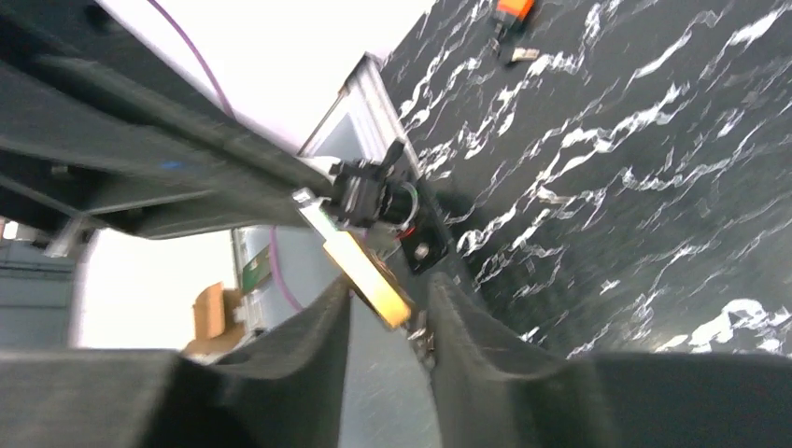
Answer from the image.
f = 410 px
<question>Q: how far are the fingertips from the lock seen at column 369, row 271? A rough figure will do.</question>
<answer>Looks like 3 centimeters.</answer>
